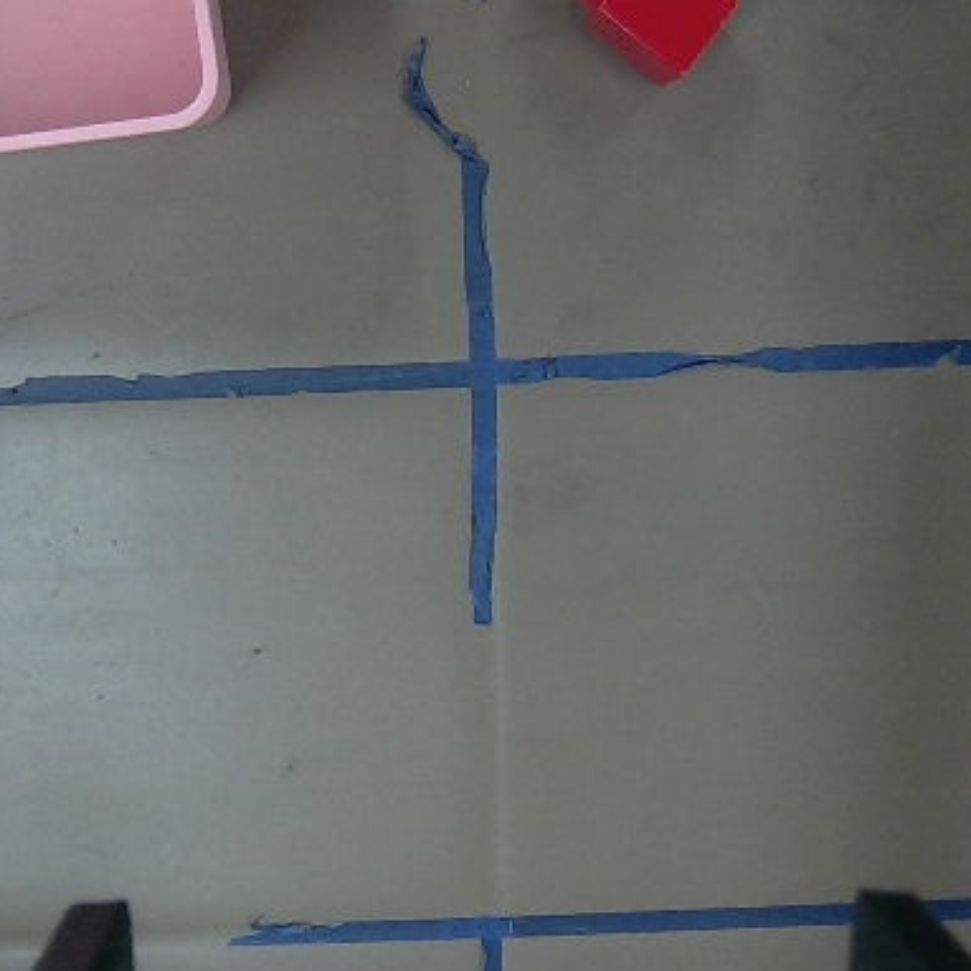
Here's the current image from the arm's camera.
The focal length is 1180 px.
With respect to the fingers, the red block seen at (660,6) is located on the right.
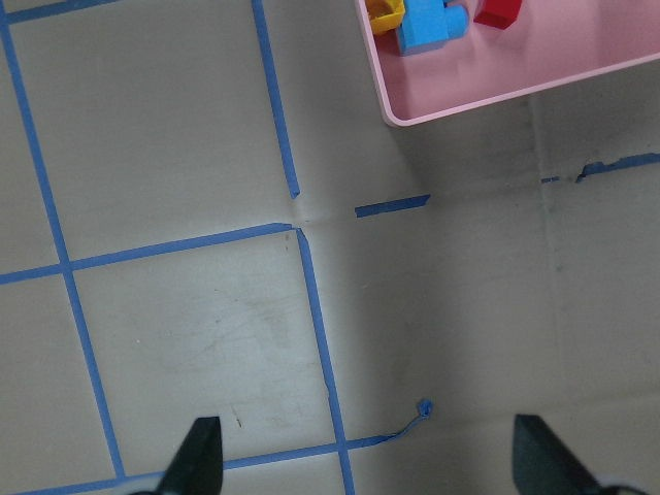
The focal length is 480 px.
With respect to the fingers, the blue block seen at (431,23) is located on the right.
